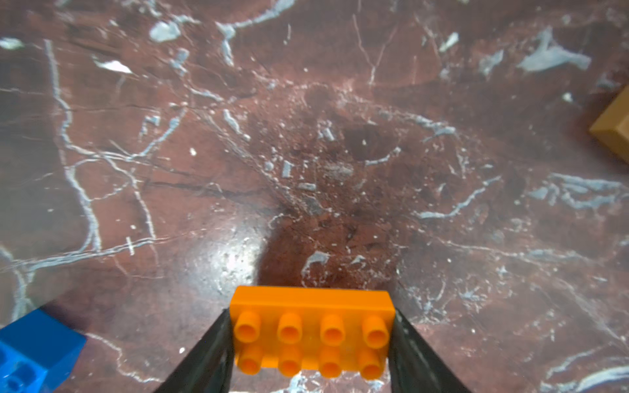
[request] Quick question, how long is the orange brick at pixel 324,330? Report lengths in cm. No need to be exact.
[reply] 6 centimeters
